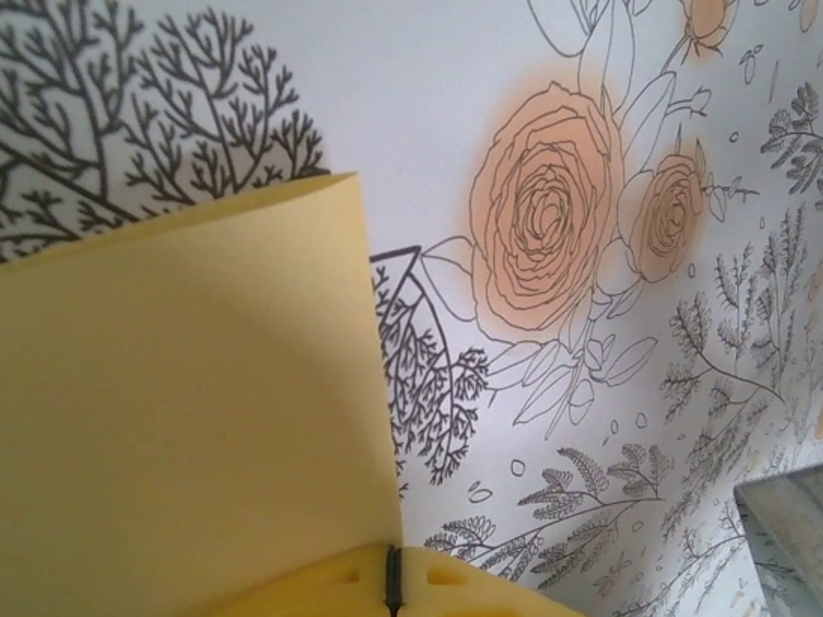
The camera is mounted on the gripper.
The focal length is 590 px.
Pointing the fingers straight at the paper at (121, 450) calls for a shift of 2.8 cm to the left and 3.7 cm up.
The paper at (121, 450) has a depth from the camera of 6.0 cm.
